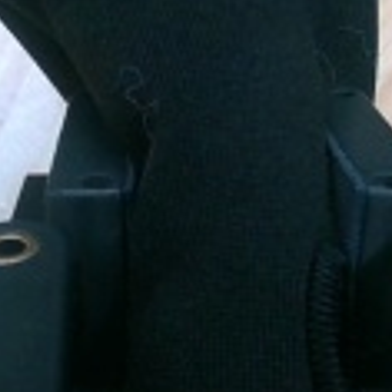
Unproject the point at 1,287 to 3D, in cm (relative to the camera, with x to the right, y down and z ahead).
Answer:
(-1.9, 0.9, 7.0)

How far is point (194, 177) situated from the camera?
3.34 inches

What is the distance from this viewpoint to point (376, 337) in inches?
3.50

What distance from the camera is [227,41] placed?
3.42 inches

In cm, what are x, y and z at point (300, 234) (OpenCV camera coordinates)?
(1.2, 0.4, 8.4)

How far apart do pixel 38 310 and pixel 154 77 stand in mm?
33

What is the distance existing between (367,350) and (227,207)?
0.03 metres

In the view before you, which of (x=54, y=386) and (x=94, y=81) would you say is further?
(x=94, y=81)

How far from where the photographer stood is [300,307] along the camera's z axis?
0.269 feet

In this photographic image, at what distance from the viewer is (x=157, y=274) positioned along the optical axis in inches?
3.32

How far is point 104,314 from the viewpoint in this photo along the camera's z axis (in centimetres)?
8.7

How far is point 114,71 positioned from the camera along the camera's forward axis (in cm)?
8.9

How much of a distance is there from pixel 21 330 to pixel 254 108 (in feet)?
0.13

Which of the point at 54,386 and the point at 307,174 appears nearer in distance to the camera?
the point at 54,386

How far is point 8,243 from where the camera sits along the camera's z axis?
0.08 metres

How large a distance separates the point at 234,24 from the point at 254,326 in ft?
0.12

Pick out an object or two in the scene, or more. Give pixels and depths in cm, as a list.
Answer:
- black glove (207, 84): 8.6 cm

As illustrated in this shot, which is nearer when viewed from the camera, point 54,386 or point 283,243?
point 54,386
